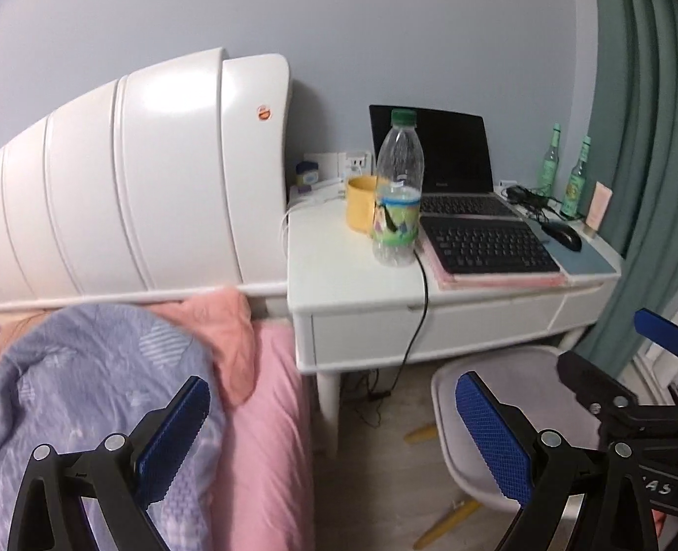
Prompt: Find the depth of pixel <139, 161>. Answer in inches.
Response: 20.1 inches

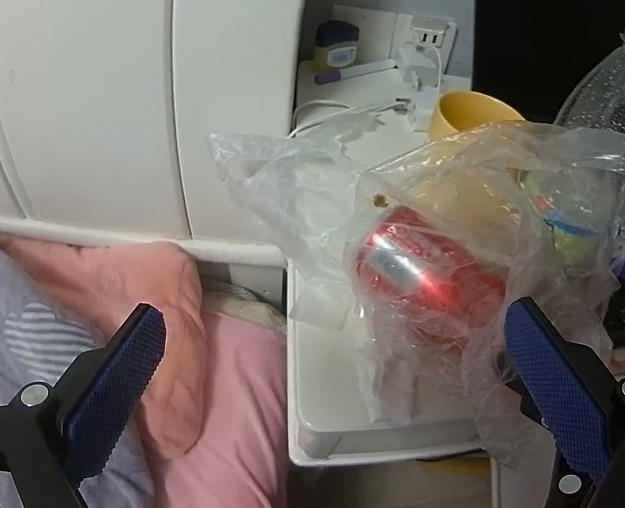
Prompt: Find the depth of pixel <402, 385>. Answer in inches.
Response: 9.7 inches

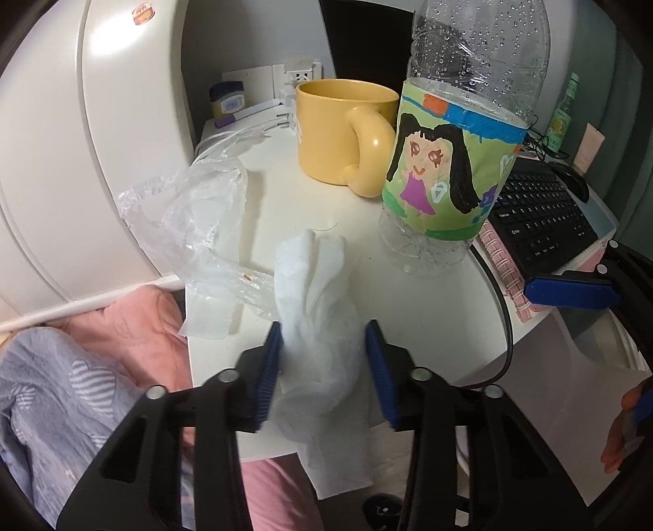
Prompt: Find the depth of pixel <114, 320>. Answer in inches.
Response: 12.3 inches

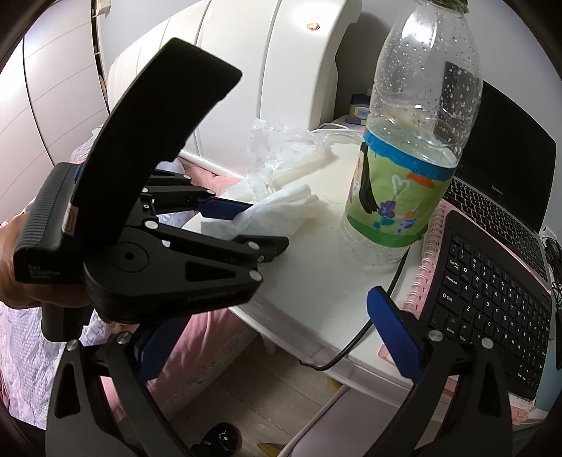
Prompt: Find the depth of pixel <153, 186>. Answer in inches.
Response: 5.1 inches

